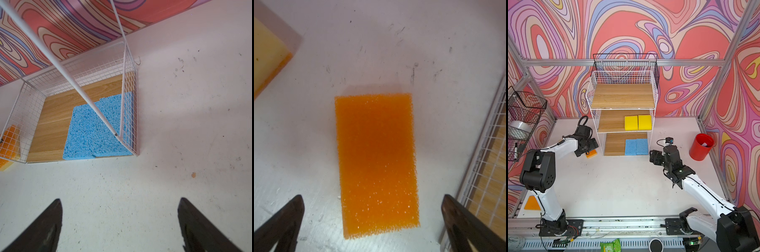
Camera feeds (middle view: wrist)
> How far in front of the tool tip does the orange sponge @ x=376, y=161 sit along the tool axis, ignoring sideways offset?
Around 0.037 m forward.
